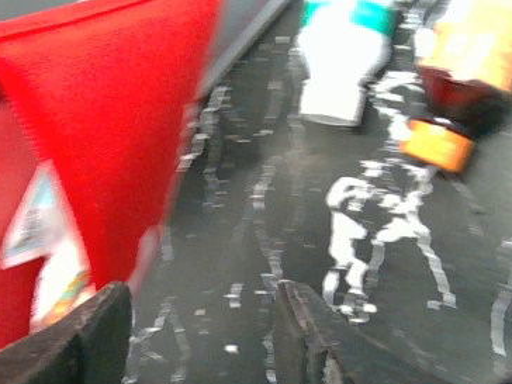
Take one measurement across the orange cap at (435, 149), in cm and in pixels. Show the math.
Real size ≈ 1.7 cm
Edge pixels: (430, 162), (444, 128)
Size in pixels = sqrt((444 - 430)^2 + (162 - 128)^2) = 37 px
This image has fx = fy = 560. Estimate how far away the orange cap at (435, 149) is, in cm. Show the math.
Distance from the camera = focal length * real size / size in pixels = 560 * 1.7 / 37 = 25.7 cm
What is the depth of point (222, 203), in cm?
36.8
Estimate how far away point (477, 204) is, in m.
0.274
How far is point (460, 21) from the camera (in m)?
0.243
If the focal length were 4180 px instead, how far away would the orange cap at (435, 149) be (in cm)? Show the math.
Distance from the camera = focal length * real size / size in pixels = 4180 * 1.7 / 37 = 192.1 cm
